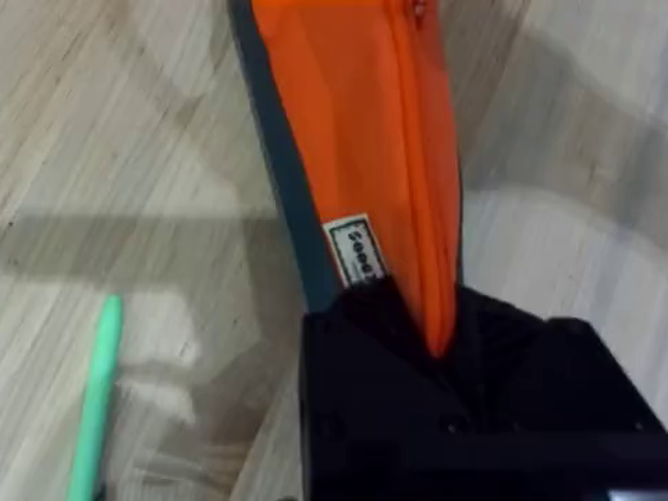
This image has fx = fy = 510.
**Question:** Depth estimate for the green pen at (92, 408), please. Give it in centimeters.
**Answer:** Roughly 20.5 centimeters from the viewpoint.

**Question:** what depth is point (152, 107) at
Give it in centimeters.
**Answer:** Point (152, 107) sits about 22.8 centimeters away.

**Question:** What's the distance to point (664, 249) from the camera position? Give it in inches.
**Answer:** 12.5 inches or so.

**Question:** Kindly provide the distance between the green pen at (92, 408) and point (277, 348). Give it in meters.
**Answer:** approx 0.084 meters

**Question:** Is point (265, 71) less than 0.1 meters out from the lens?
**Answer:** No

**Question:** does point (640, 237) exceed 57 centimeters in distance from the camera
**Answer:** No

